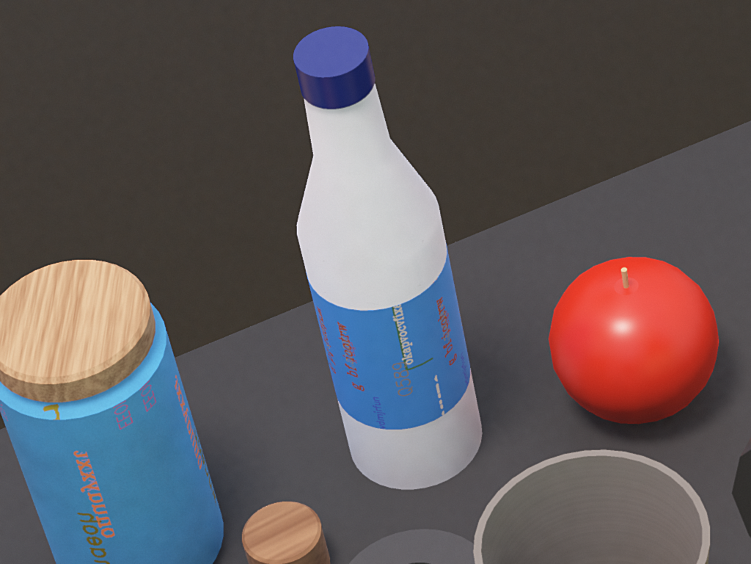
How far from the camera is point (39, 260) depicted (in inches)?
70.36

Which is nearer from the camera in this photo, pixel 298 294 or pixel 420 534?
pixel 420 534

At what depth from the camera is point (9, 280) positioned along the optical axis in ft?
5.87

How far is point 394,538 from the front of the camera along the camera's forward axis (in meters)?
1.25

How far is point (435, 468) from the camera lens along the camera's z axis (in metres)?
1.28

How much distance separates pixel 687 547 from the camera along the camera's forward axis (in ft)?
3.79

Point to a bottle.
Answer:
[381, 279]

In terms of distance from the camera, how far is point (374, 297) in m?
1.21

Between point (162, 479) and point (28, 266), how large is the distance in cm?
59.2

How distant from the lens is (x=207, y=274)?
72.82 inches

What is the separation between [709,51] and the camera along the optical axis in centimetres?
190.0

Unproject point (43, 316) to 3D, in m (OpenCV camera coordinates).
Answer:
(-0.135, 0.014, 1.188)

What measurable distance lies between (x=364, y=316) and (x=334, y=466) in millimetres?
117

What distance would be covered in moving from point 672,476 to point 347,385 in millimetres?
171

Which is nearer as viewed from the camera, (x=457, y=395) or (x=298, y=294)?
(x=457, y=395)

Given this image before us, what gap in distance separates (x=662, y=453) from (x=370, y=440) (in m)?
0.13

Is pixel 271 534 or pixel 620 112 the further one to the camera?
pixel 620 112

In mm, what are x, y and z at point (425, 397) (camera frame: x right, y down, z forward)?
(21, 49, 1251)
